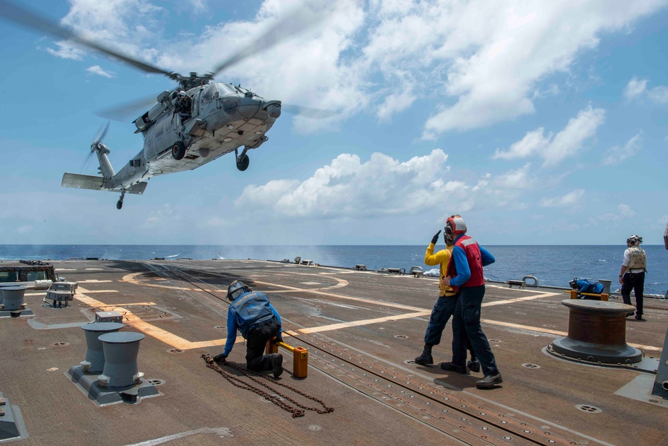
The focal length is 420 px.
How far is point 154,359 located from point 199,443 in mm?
2900

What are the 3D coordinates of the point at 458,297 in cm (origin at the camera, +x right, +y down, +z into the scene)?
(182, 109, 614)

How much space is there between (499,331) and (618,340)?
2618 millimetres

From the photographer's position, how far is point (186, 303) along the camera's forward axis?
1160cm

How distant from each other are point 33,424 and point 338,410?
2.97 m

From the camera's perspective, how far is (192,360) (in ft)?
20.6

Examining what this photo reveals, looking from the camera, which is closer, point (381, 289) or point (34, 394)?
point (34, 394)

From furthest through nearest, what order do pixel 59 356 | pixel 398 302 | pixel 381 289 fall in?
1. pixel 381 289
2. pixel 398 302
3. pixel 59 356

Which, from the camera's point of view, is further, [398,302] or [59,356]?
[398,302]

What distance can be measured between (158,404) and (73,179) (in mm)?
29242

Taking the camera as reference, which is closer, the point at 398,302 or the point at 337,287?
the point at 398,302

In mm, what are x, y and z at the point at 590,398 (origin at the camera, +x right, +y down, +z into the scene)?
(3104, 2123, 5082)

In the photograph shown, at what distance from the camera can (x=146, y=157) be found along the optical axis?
73.0ft

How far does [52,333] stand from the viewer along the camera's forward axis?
25.0 ft

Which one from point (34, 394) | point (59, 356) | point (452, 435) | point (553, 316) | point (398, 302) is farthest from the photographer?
point (398, 302)

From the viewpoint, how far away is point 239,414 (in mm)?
4379

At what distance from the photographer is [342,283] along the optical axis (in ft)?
59.6

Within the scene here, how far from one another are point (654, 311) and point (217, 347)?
11.9m

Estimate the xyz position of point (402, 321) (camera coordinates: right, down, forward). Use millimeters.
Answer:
(1604, 2311, 9859)

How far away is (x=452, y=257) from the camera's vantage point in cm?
582

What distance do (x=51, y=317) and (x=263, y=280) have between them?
10.5m

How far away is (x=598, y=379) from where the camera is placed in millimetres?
5766

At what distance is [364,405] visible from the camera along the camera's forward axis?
4742mm
